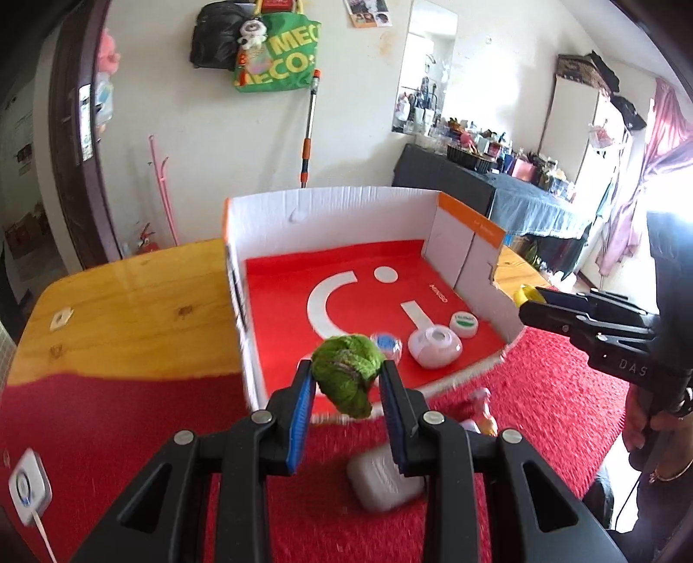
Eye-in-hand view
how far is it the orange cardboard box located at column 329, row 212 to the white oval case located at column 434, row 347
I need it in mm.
197 millimetres
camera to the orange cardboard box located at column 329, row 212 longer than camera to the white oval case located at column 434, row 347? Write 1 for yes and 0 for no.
1
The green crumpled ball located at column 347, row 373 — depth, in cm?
10.7 centimetres
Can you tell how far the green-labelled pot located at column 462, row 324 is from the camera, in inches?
10.6 inches
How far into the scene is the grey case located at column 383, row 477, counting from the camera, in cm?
15.4 centimetres
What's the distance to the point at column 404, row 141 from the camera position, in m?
1.244 metres
